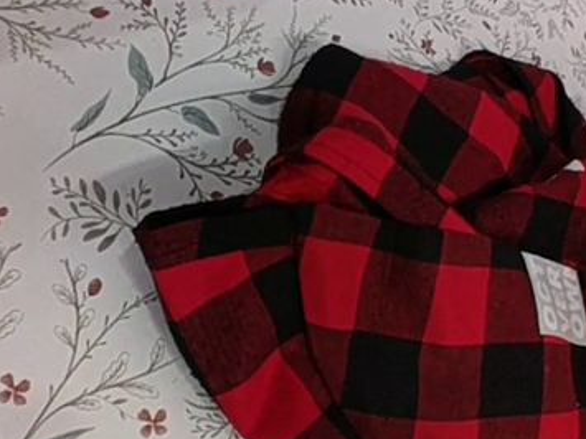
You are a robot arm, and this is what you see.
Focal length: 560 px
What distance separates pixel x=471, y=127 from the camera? 32.6 centimetres
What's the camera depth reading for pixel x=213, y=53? 29.3 centimetres
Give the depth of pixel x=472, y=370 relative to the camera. 26.0 centimetres
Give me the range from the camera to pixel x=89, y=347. 22.8 centimetres
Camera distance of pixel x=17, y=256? 22.2 centimetres
